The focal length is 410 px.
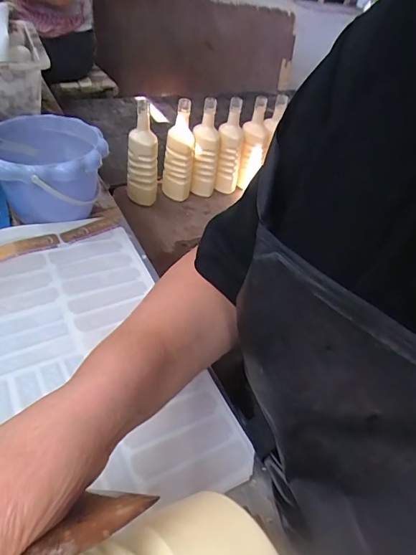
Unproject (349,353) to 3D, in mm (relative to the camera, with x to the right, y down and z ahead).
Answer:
(78, 41, 227)

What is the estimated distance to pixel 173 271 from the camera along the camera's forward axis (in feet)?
1.199

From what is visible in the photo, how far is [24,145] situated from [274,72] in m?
2.384

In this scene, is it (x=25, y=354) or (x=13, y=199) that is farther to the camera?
(x=13, y=199)

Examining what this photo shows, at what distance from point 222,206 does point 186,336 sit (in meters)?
0.967

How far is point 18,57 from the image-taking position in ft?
2.959

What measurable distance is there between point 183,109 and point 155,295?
850 millimetres

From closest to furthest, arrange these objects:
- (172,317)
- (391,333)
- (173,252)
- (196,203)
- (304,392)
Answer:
1. (391,333)
2. (304,392)
3. (172,317)
4. (173,252)
5. (196,203)

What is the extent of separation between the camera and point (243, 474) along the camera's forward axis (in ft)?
1.190

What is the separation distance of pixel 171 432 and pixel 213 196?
0.934 m

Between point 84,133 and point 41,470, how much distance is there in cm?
51.0

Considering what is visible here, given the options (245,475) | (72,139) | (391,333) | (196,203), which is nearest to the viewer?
(391,333)

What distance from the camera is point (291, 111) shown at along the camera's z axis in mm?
287

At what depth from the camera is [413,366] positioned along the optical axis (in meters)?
0.204

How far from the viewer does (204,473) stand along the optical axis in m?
0.360

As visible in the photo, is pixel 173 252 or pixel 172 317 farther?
pixel 173 252

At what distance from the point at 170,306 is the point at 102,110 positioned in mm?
1667

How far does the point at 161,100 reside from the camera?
1829 mm

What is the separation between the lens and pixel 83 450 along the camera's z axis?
20.4 cm

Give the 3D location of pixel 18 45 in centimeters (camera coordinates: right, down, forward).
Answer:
(-39.6, -48.5, 86.3)

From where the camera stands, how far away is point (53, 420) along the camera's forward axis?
0.204 m

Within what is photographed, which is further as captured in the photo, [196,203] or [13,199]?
[196,203]

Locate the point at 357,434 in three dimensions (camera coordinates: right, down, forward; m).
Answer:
(0.085, 0.089, 0.235)
